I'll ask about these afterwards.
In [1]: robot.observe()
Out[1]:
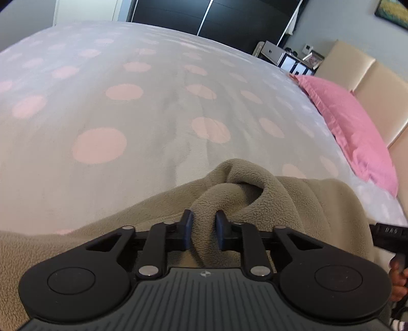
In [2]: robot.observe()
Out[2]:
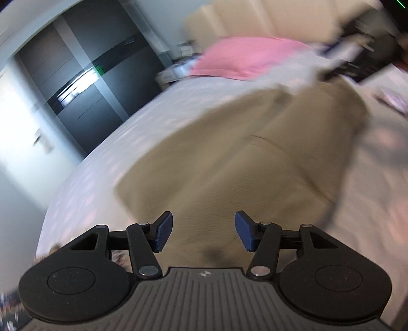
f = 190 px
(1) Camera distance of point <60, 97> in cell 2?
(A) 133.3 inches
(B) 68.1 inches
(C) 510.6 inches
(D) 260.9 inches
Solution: B
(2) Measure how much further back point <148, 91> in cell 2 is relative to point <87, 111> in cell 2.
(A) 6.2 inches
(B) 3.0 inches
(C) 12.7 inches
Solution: C
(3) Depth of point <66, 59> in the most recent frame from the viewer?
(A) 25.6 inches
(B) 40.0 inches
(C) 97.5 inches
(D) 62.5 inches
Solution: D
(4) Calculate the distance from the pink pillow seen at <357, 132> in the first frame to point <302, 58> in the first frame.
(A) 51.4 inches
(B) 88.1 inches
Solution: A
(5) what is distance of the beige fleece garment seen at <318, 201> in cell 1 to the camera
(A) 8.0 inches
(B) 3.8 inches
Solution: A
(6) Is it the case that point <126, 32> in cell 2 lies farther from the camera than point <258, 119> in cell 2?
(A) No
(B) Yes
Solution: B
